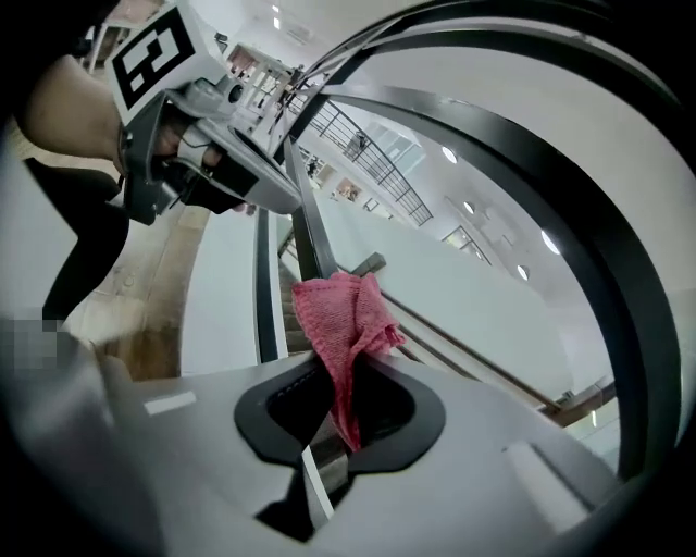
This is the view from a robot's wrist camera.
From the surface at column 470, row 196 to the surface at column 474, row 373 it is 20ft.
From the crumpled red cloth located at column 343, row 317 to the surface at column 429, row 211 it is 26ft.
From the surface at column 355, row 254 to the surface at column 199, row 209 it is 5ft.
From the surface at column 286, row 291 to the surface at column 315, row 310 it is 7ft.
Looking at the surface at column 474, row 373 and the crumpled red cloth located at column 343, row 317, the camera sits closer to the crumpled red cloth located at column 343, row 317.
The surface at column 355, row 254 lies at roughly 7ft from the camera.
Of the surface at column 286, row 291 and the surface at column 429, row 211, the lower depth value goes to the surface at column 286, row 291.
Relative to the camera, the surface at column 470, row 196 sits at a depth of 15ft.
